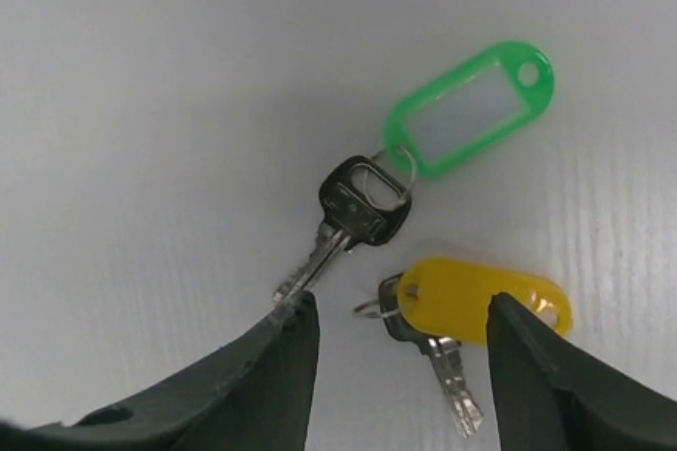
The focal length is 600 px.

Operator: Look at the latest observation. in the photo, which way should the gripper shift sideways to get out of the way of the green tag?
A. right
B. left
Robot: B
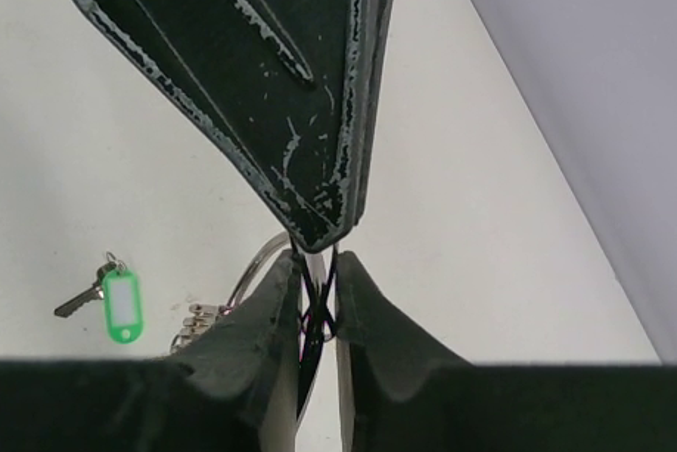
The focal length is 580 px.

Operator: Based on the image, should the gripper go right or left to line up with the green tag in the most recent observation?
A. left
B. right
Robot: A
